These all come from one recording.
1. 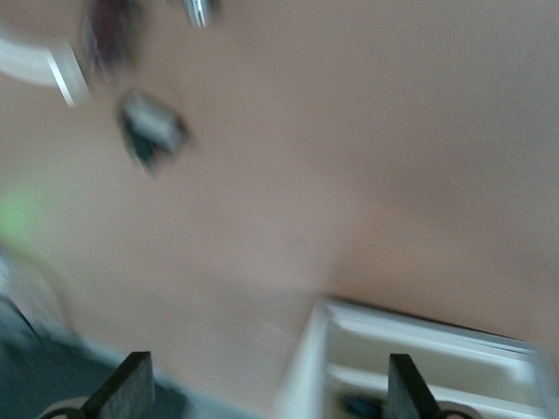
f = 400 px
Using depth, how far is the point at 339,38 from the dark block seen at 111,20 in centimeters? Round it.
Around 16 centimeters.
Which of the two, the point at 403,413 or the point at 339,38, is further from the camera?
The point at 339,38 lies farther out.
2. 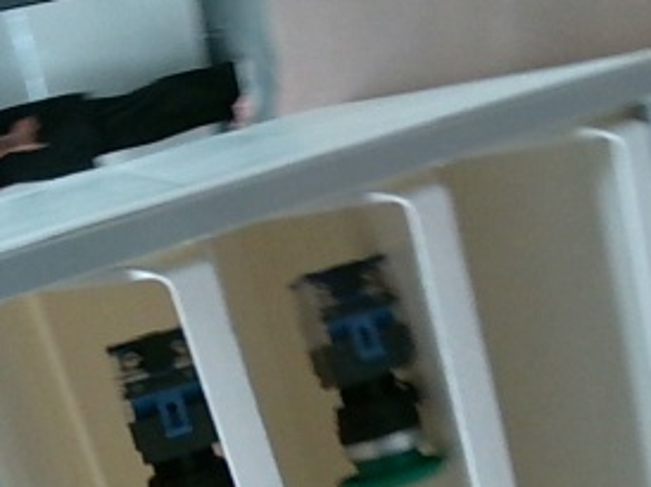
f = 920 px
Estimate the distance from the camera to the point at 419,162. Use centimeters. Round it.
It's roughly 24 centimeters from the lens.
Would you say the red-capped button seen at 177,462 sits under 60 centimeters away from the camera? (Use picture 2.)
Yep
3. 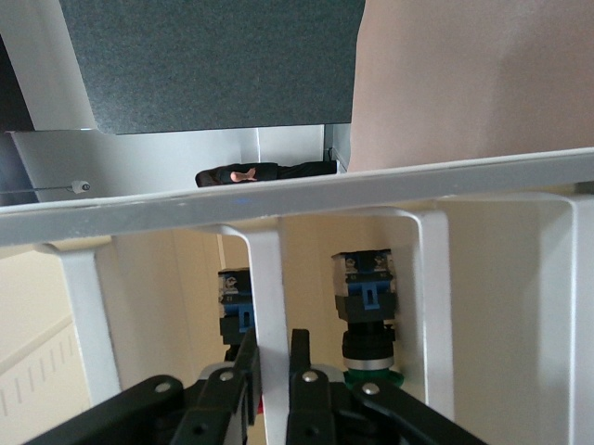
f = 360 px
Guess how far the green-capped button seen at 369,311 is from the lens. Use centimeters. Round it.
Looks like 20 centimeters.
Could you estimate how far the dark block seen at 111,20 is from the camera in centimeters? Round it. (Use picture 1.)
I'd estimate 29 centimeters.
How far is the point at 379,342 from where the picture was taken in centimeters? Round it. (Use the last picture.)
The camera is 20 centimeters from the point at 379,342.
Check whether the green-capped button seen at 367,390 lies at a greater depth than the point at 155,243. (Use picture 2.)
Yep
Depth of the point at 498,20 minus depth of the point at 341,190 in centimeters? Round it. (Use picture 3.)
That's about 10 centimeters.
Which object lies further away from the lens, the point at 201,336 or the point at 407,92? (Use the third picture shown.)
The point at 407,92, it's more distant.
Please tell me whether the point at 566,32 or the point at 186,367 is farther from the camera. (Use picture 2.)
That's the point at 566,32.
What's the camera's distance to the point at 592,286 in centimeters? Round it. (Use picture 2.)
About 31 centimeters from the camera.
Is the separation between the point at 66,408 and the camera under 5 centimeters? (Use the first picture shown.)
Nope
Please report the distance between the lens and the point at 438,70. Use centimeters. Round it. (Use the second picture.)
About 44 centimeters.
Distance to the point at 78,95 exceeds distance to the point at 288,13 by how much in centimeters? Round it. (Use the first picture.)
Just about 8 centimeters.
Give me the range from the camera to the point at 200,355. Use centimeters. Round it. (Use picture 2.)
Looks like 23 centimeters.
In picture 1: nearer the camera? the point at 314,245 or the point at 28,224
The point at 314,245 sits closer.
